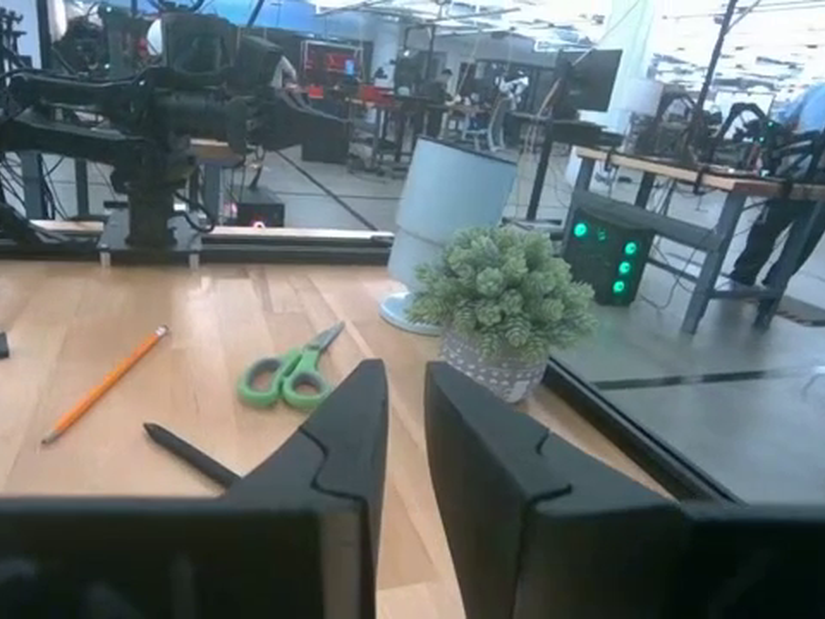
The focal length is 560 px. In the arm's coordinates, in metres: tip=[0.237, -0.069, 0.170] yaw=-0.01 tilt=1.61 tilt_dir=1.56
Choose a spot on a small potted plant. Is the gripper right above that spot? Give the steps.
Small potted plant: pixel (506, 294)
Where the gripper would land: below the image
Offset right in the image ≈ 0.119 m
Offset up in the image ≈ 0.311 m
Image right, in the arm's axes = (cos(yaw), sin(yaw)) = (cos(-0.01), sin(-0.01)) = (1.000, -0.010)
Image up, in the arm's axes = (-sin(yaw), cos(yaw)) = (0.010, 1.000)
Move = offset right * image right + offset up * image up = 0.119 * (1.000, -0.010) + 0.311 * (0.010, 1.000) = (0.122, 0.310) m
Goal = tip + move = (0.237, -0.069) + (0.122, 0.310) = (0.359, 0.241) m
Length of the move = sqrt(0.122^2 + 0.310^2) = 0.333 m
Lined up (within 0.02 m)? 0.333 >= 0.02, so no
